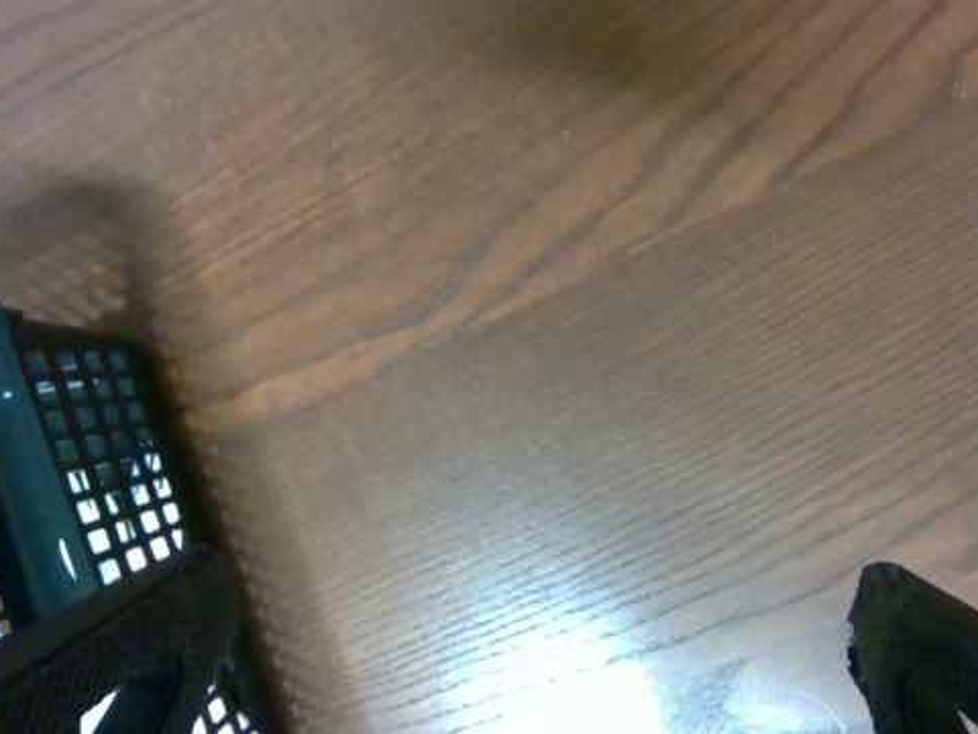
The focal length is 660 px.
With respect to the fingers, the green basket at x=15, y=469 is located on the left.
Measured along the approach axis, the fingertips are short of the green basket at x=15, y=469 by 19.7cm.
